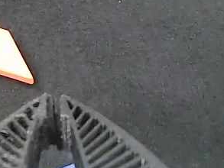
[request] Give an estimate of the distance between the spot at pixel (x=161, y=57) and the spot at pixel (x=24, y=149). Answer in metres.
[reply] About 0.130 metres
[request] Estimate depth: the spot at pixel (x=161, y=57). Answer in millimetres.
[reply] About 215 millimetres
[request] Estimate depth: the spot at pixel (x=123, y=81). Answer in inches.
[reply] About 8.0 inches
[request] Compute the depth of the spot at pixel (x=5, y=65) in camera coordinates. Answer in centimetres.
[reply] About 19.0 centimetres
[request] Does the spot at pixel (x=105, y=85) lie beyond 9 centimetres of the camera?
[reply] Yep
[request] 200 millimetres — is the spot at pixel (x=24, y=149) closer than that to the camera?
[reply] Yep
